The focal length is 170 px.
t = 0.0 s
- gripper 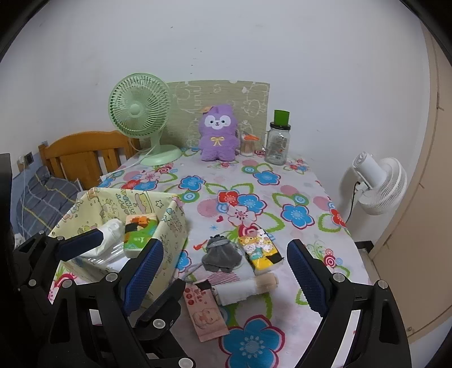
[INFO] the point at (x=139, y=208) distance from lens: 28.2 centimeters
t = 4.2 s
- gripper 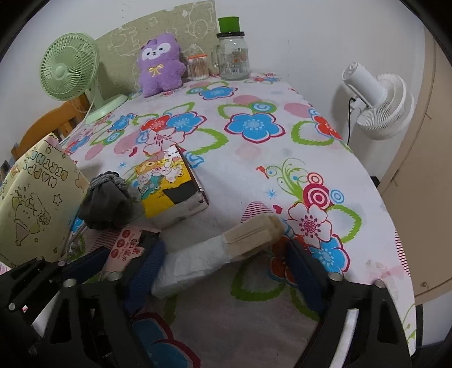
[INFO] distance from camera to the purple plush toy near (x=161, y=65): 35.9 centimeters
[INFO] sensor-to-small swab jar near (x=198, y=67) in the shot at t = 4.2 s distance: 41.0 centimeters
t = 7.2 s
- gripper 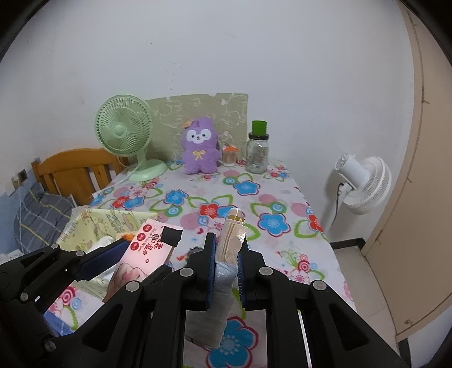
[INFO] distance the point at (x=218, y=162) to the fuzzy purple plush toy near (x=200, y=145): 13.9 centimeters
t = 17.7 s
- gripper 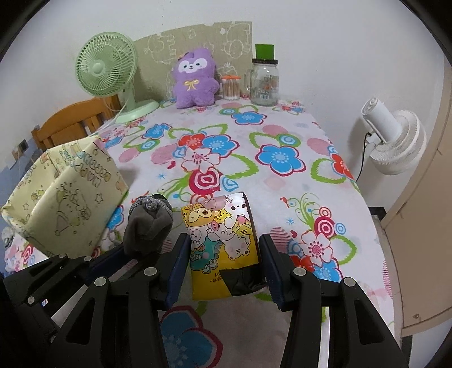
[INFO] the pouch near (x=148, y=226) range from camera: 11.3 centimeters
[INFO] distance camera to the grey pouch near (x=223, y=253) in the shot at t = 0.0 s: 25.4 centimeters
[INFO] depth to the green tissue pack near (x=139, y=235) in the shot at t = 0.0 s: 23.0 centimeters
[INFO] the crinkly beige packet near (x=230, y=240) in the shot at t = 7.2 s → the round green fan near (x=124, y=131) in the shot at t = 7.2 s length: 52.9 centimeters
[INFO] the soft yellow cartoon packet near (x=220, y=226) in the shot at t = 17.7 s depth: 11.8 centimeters
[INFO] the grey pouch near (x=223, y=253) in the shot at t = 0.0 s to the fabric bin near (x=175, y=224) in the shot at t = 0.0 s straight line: 8.5 centimeters
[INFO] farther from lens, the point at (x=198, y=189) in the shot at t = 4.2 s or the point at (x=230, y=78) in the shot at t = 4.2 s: The point at (x=230, y=78) in the shot at t = 4.2 s
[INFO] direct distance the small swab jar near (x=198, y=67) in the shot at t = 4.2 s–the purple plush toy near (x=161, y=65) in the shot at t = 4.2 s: 11.1 centimeters
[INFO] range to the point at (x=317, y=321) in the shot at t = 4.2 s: 8.1 centimeters
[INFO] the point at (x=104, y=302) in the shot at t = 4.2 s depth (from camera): 5.0 centimeters
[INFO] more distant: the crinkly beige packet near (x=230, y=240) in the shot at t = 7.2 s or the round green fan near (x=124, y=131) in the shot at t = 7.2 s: The round green fan
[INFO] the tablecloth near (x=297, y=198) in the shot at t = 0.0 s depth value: 43.1 centimeters
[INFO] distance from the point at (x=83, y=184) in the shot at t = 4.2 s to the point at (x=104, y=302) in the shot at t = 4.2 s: 19.5 centimeters
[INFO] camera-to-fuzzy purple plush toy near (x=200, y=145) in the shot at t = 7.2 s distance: 60.8 centimeters
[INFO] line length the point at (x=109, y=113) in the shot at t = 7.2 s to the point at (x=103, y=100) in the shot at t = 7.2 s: 31.9 centimeters
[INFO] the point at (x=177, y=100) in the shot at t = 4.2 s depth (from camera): 33.9 centimeters
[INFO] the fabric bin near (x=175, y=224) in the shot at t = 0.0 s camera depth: 25.0 centimeters
